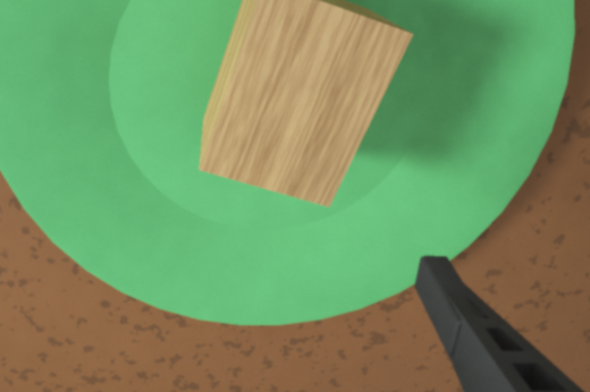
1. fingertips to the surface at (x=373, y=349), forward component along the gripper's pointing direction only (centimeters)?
~13.5 centimetres
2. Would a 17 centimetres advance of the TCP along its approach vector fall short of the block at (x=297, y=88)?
no
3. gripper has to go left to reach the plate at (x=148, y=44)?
yes
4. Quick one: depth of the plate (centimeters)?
~21.7 centimetres
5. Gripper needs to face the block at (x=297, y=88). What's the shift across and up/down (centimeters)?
right: 3.2 centimetres, up: 2.0 centimetres
